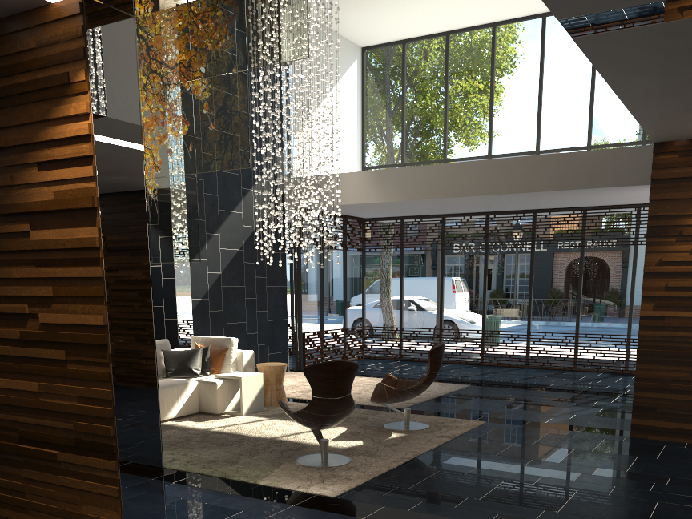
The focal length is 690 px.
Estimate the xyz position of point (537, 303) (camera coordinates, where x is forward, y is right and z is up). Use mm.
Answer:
(12544, 3442, -785)

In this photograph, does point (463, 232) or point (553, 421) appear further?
point (463, 232)

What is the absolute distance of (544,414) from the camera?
7952 mm

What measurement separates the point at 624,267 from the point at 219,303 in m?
6.73

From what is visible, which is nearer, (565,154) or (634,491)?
(634,491)

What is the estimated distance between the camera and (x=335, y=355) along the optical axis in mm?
13274

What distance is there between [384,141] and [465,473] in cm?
973

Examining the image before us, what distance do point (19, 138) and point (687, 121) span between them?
4928 millimetres

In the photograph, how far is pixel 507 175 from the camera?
1055 centimetres

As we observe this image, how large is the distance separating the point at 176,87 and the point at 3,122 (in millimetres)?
1331

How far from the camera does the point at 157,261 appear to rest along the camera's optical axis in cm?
503

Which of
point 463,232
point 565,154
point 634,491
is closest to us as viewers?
point 634,491

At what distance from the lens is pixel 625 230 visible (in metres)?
11.9

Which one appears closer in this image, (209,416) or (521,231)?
(209,416)

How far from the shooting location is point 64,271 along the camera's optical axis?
3625 mm

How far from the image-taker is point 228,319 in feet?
35.6

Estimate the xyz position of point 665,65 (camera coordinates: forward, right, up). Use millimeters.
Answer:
(4505, 1921, 1132)

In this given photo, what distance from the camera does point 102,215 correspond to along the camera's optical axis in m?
3.54

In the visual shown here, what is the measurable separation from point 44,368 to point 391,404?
548cm

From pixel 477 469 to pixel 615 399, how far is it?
4.37 metres

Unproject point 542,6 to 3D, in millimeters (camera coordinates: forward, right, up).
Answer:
(12507, 3218, 3988)

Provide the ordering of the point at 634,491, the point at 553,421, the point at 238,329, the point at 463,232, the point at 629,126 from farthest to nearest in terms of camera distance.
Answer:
the point at 463,232, the point at 629,126, the point at 238,329, the point at 553,421, the point at 634,491

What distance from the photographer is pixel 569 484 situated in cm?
502
